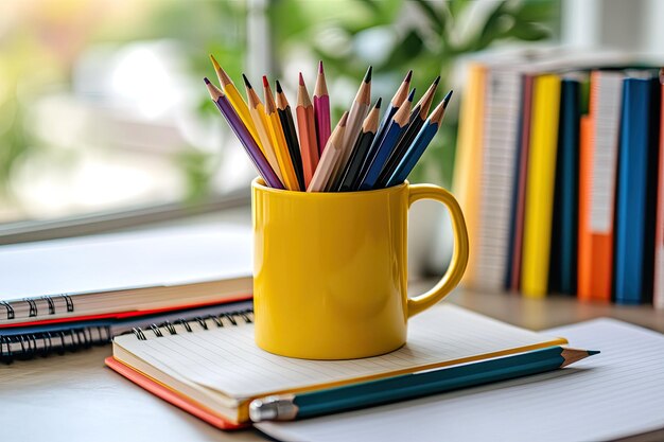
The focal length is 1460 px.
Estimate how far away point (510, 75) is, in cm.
131.1
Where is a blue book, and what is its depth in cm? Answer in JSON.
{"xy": [636, 193], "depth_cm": 126.5}
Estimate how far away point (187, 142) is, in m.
1.734
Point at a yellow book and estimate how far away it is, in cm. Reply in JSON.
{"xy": [471, 161], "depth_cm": 133.5}
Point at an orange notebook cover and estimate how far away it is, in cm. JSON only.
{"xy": [598, 186], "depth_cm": 128.2}
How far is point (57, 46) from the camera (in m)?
1.627
